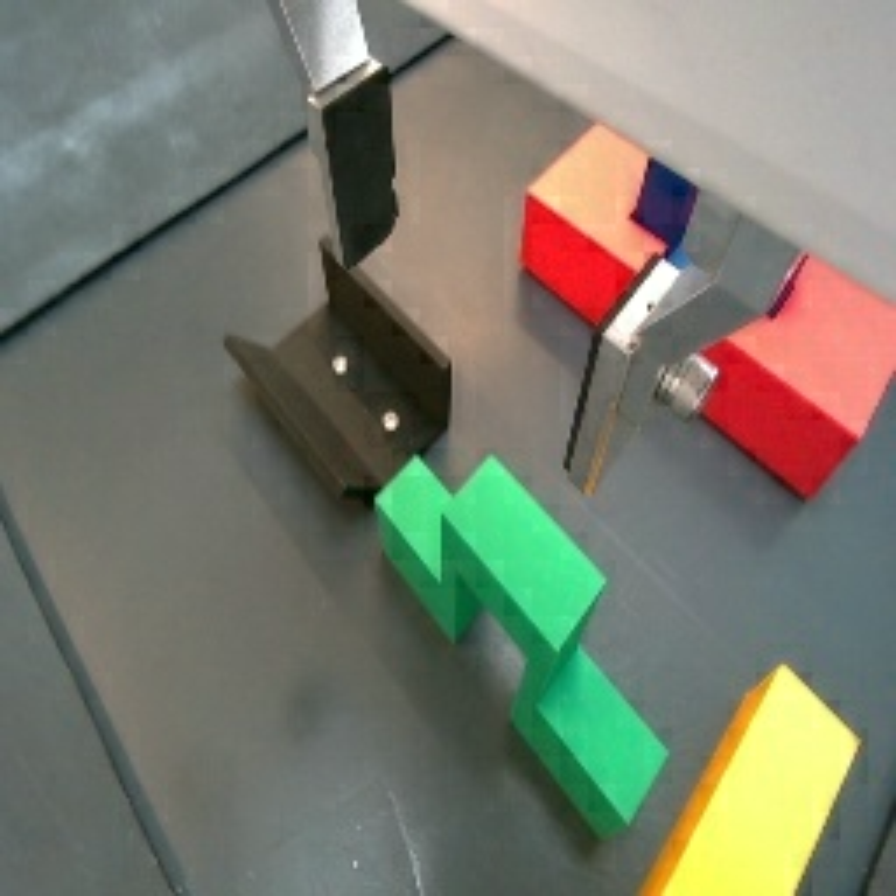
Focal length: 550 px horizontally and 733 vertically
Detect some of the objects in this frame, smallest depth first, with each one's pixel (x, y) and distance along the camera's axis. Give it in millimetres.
1. green zigzag block: [491, 547], 215 mm
2. yellow block: [754, 820], 230 mm
3. red block: [799, 390], 306 mm
4. blue block: [666, 201], 343 mm
5. black metal bracket: [355, 386], 369 mm
6. red block: [579, 239], 369 mm

